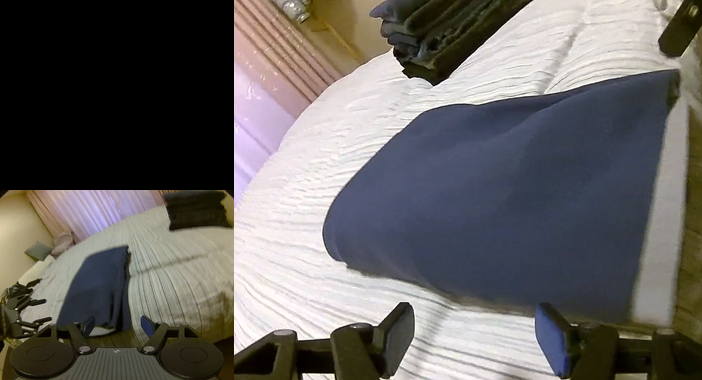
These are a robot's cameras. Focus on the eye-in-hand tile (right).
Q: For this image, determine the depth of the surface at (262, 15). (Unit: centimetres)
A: Estimated at 171.1 centimetres.
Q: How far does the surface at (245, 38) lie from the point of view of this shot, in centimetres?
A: Approximately 165.5 centimetres.
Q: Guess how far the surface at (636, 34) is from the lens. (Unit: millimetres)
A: I'd estimate 390 millimetres.
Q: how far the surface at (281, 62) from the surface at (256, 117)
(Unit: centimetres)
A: Close to 37.6 centimetres.
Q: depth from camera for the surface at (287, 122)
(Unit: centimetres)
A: Estimated at 189.8 centimetres.
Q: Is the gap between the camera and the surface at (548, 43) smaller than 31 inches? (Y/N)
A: Y
